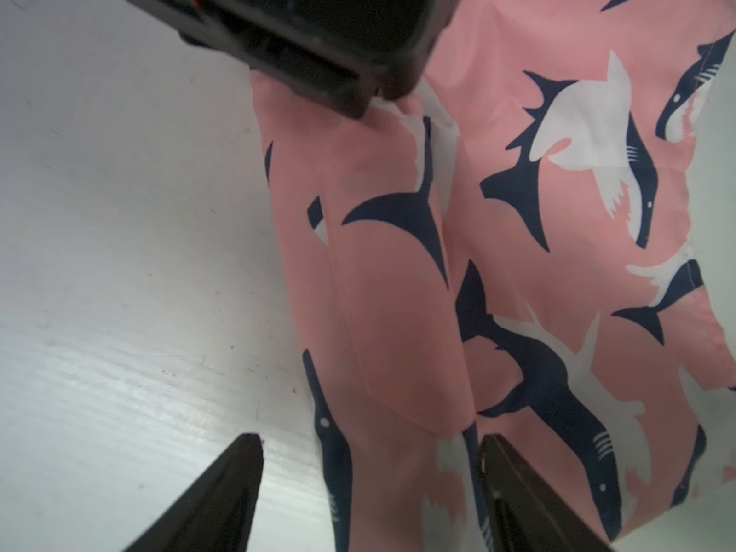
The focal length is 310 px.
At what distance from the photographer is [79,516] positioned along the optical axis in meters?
0.122

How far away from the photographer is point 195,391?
13.3cm

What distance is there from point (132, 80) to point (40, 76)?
0.100 feet

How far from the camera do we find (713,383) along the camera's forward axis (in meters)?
0.216

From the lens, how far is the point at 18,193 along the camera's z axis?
11.7cm

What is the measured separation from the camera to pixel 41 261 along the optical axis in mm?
119

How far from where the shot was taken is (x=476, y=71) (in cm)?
16.8

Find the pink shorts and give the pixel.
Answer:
(548,286)

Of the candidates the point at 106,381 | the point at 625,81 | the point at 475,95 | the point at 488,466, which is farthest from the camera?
the point at 625,81

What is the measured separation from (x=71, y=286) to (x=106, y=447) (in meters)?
0.062

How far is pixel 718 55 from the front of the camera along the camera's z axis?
8.68 inches

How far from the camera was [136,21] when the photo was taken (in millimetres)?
127

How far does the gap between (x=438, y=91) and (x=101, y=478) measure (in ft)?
0.728

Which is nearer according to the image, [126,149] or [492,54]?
[126,149]

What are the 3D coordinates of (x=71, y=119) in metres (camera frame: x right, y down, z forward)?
(-0.117, -0.057, 0.121)

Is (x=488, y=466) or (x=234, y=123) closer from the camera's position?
(x=488, y=466)

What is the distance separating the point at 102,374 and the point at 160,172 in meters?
0.080

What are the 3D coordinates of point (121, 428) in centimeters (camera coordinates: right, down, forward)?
(-10.0, 5.8, 12.6)
